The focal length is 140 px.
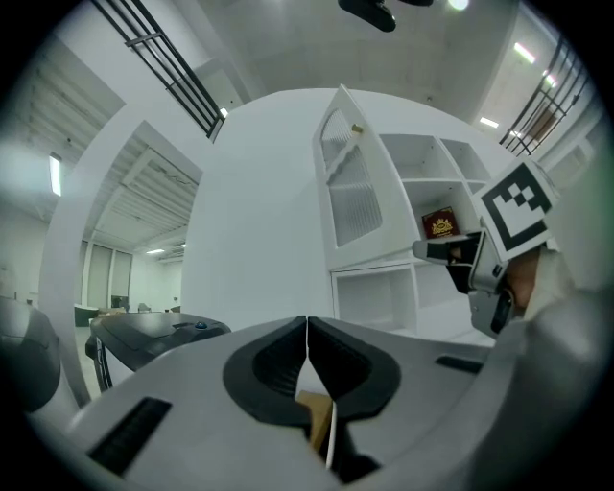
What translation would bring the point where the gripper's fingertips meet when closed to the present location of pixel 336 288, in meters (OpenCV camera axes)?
(0.090, 0.089, 0.351)

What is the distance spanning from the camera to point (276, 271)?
0.769 metres

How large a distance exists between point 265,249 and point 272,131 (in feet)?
3.667

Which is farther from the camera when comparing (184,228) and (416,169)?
(184,228)

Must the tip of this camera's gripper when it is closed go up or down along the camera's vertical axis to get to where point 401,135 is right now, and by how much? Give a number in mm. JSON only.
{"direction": "up", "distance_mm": 633}

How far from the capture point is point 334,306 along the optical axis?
17.52 inches

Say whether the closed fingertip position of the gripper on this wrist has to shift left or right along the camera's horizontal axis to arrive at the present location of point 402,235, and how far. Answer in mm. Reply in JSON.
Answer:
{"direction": "right", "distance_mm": 156}

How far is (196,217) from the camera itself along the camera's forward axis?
106.5 centimetres

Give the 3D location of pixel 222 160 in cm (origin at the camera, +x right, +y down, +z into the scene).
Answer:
(-82.8, -83.2, 118.9)

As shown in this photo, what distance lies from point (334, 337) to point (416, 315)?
498 mm

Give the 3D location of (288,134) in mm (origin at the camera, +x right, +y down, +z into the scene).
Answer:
(-154, -942, 1055)

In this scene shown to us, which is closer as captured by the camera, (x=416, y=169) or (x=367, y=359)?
(x=367, y=359)

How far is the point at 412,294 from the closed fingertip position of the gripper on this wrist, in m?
0.481

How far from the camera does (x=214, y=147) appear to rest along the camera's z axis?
1331 millimetres

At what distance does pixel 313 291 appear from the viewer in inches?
27.59

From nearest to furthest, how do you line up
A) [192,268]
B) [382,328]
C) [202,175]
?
[382,328] < [192,268] < [202,175]

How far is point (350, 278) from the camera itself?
675mm

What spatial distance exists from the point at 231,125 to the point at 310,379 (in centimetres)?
252.1

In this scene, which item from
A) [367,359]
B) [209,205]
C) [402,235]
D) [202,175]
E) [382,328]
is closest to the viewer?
[367,359]

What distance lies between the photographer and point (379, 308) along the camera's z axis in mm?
611

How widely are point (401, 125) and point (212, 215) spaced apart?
5.626ft

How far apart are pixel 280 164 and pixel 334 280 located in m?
0.910

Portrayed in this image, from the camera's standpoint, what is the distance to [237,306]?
76.8cm

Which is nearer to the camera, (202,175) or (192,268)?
(192,268)

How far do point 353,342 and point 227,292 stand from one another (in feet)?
3.045

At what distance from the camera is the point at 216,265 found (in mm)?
877

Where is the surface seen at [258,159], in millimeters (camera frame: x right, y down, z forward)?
(-388, -694, 1045)
